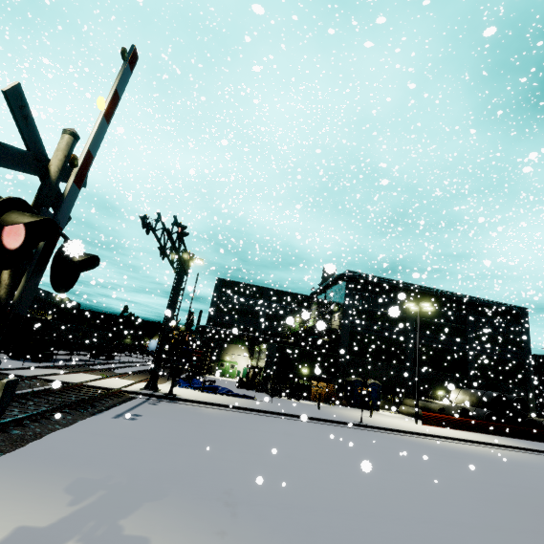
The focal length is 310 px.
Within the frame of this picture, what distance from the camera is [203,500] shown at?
624 cm

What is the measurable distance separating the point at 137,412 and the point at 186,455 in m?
5.87

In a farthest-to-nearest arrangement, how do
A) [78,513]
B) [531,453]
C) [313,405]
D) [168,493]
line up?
[313,405] → [531,453] → [168,493] → [78,513]

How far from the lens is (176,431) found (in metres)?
11.3

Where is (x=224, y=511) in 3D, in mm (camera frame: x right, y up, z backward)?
(-917, -4692, -5899)

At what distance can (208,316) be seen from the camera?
48.2m

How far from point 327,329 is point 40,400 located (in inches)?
1118

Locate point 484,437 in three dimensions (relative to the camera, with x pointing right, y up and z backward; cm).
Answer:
(1599, -1251, -2231)

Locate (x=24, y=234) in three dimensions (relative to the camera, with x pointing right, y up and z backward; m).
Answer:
(-2.67, 0.39, -3.39)

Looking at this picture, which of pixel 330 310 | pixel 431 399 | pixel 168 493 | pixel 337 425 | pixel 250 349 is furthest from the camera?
pixel 250 349

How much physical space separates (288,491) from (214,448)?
3457mm

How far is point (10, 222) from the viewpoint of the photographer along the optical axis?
120 inches

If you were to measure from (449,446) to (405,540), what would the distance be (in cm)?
1519

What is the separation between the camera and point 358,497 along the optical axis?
25.1 feet

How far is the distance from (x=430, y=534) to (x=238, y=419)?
10.9 m

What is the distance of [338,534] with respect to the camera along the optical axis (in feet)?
18.6

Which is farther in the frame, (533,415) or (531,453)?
(531,453)

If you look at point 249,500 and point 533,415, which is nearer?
point 249,500

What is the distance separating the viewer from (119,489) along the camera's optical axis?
6.21 metres

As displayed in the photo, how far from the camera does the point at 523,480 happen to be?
12.2 m

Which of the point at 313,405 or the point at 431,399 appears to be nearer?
the point at 313,405

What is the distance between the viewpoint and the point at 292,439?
13.0 m

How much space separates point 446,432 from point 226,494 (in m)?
21.3
